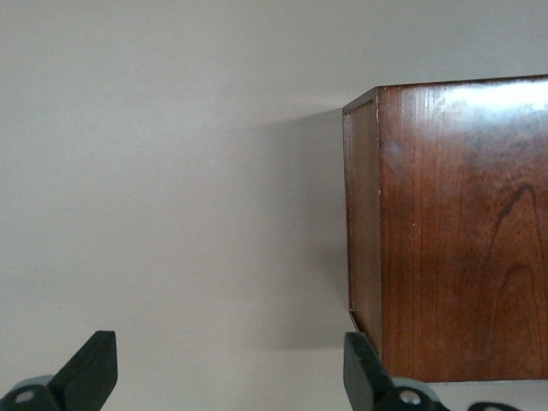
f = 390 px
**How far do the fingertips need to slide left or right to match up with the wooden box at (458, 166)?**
right 9.1 inches

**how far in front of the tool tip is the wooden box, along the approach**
around 10.3 inches

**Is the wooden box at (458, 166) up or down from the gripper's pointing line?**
up

